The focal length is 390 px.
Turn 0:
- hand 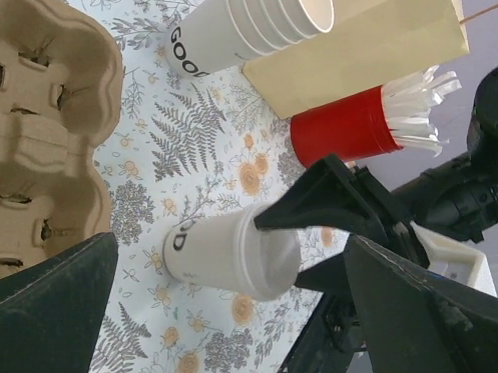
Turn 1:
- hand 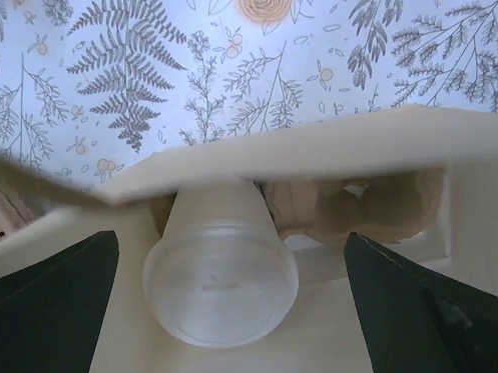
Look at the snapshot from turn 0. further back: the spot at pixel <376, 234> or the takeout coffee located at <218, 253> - the takeout coffee located at <218, 253>
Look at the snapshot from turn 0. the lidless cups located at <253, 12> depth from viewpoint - 37.4 cm
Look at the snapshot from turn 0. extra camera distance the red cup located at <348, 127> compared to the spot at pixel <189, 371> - 19.7 cm
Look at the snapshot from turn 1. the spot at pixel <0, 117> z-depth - 34.2 cm
